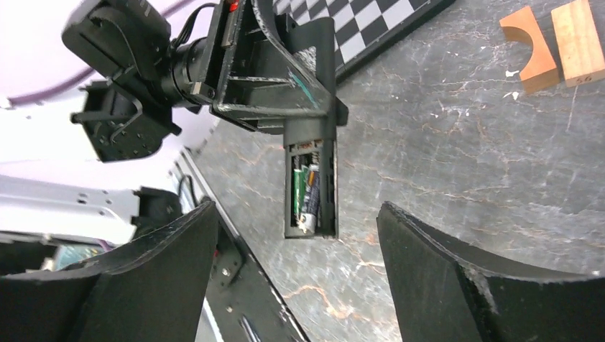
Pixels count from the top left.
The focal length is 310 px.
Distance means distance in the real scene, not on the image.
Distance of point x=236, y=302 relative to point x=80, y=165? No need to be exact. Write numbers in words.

Four hundred seventy-five millimetres

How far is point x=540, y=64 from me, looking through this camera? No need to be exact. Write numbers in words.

Two hundred fifty-nine millimetres

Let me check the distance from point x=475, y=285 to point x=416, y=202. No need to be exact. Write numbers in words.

Two hundred sixty-five millimetres

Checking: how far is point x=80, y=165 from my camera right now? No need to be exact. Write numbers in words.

Six hundred fifty-five millimetres

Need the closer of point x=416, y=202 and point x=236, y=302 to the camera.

Point x=416, y=202

